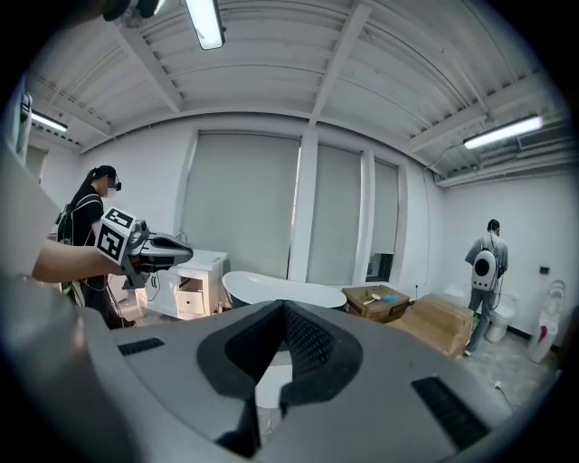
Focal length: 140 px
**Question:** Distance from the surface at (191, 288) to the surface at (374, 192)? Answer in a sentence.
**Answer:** The straight-line distance between the surface at (374, 192) and the surface at (191, 288) is 254.1cm.

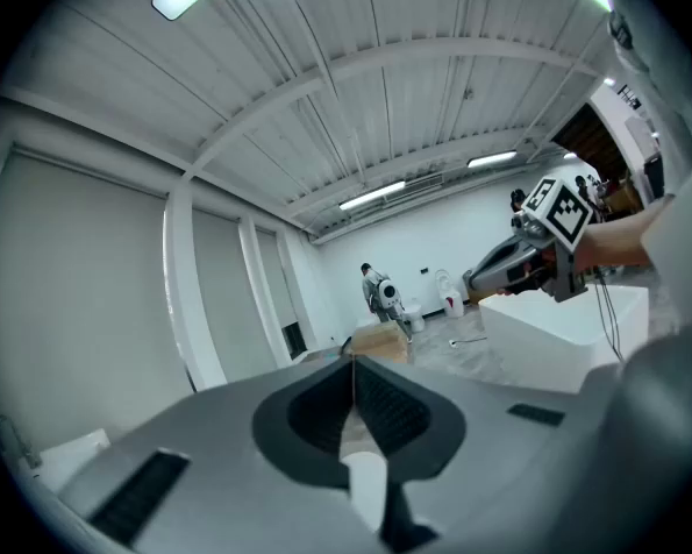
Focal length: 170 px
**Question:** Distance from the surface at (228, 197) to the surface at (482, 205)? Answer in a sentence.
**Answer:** The straight-line distance between the surface at (482, 205) and the surface at (228, 197) is 480.3cm.

